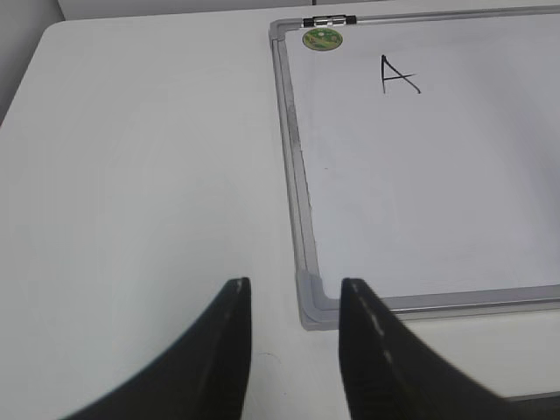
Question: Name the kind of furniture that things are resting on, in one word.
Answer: Table

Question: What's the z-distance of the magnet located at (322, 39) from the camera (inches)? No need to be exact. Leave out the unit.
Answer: 23

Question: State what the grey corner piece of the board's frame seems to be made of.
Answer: Grey plastic

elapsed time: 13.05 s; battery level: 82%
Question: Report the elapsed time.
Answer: The elapsed time is 13.05 s.

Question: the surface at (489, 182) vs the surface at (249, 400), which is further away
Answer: surface at (489, 182)

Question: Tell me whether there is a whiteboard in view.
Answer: Yes, a whiteboard is in view.

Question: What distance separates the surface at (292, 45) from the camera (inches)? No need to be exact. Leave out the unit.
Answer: 23

